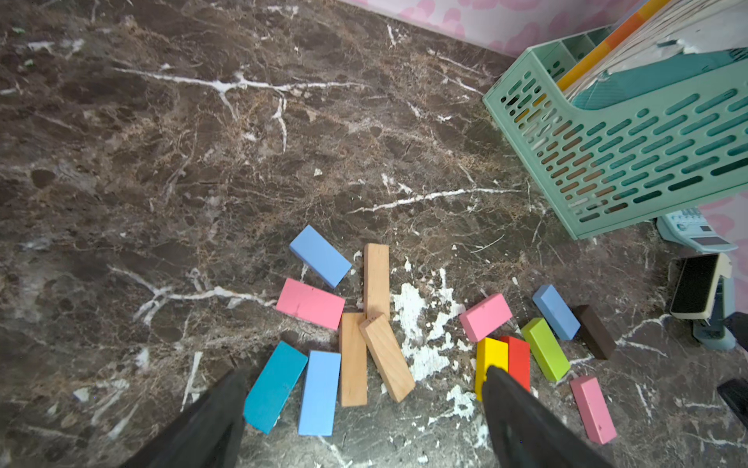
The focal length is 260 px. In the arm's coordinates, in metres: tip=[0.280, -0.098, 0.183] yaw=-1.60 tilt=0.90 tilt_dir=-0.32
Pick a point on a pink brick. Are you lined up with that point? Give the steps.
Pink brick: at (315, 306)
Where the gripper would land if lowered vertically: (306, 358)
Error right in the picture ≈ 0.006 m
Error up in the picture ≈ 0.043 m
Picture right, in the arm's axes = (cos(yaw), sin(yaw)) = (cos(-1.60), sin(-1.60)) = (-0.029, -1.000)
Picture up, in the arm's axes = (-sin(yaw), cos(yaw)) = (1.000, -0.029)
Move = error right × picture right + error up × picture up = 0.006 × (-0.029, -1.000) + 0.043 × (1.000, -0.029) = (0.043, -0.007) m
New position = tip + move = (0.280, -0.098) + (0.043, -0.007) = (0.323, -0.105) m
Length of the move = √(0.043² + (-0.007)²) = 0.044 m
Lined up (within 0.02 m)? 0.044 ≥ 0.02, so no
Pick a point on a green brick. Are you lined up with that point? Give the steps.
Green brick: at (554, 364)
Where the gripper would land if lowered vertically: (306, 358)
Error right in the picture ≈ 0.289 m
Error up in the picture ≈ -0.011 m
Picture right, in the arm's axes = (cos(yaw), sin(yaw)) = (cos(-1.60), sin(-1.60)) = (-0.029, -1.000)
Picture up, in the arm's axes = (-sin(yaw), cos(yaw)) = (1.000, -0.029)
Move = error right × picture right + error up × picture up = 0.289 × (-0.029, -1.000) + (-0.011) × (1.000, -0.029) = (-0.019, -0.289) m
New position = tip + move = (0.280, -0.098) + (-0.019, -0.289) = (0.261, -0.387) m
Length of the move = √((-0.019)² + (-0.289)²) = 0.290 m
Lined up (within 0.02 m)? 0.290 ≥ 0.02, so no
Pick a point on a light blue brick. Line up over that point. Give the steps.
Light blue brick: at (562, 320)
Where the gripper would land if lowered vertically: (306, 358)
Error right in the picture ≈ 0.317 m
Error up in the picture ≈ 0.036 m
Picture right, in the arm's axes = (cos(yaw), sin(yaw)) = (cos(-1.60), sin(-1.60)) = (-0.029, -1.000)
Picture up, in the arm's axes = (-sin(yaw), cos(yaw)) = (1.000, -0.029)
Move = error right × picture right + error up × picture up = 0.317 × (-0.029, -1.000) + 0.036 × (1.000, -0.029) = (0.027, -0.318) m
New position = tip + move = (0.280, -0.098) + (0.027, -0.318) = (0.307, -0.416) m
Length of the move = √(0.027² + (-0.318)²) = 0.319 m
Lined up already (within 0.02 m)? 0.319 ≥ 0.02, so no
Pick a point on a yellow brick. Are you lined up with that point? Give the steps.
Yellow brick: at (492, 348)
Where the gripper would land if lowered vertically: (306, 358)
Error right in the picture ≈ 0.203 m
Error up in the picture ≈ 0.007 m
Picture right, in the arm's axes = (cos(yaw), sin(yaw)) = (cos(-1.60), sin(-1.60)) = (-0.029, -1.000)
Picture up, in the arm's axes = (-sin(yaw), cos(yaw)) = (1.000, -0.029)
Move = error right × picture right + error up × picture up = 0.203 × (-0.029, -1.000) + 0.007 × (1.000, -0.029) = (0.001, -0.203) m
New position = tip + move = (0.280, -0.098) + (0.001, -0.203) = (0.281, -0.301) m
Length of the move = √(0.001² + (-0.203)²) = 0.203 m
Lined up (within 0.02 m)? 0.203 ≥ 0.02, so no
